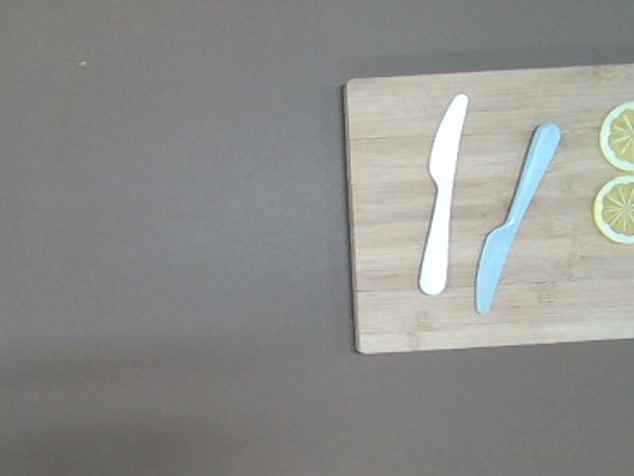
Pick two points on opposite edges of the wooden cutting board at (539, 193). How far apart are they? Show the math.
True size ≈ 23.7 cm
Opposite edges: (533, 69), (547, 340)
Size in the image = sqrt((547 - 533)^2 + (340 - 69)^2) = 271 px
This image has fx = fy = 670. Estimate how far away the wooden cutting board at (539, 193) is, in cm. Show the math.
Distance from the camera = focal length * true size / size in the image = 670 * 23.7 / 271 = 58.6 cm
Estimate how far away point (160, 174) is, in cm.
58.7
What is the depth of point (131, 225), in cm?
59.0
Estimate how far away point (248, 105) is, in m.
0.58
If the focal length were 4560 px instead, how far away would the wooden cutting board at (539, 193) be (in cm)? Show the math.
Distance from the camera = focal length * true size / size in the image = 4560 * 23.7 / 271 = 398.8 cm
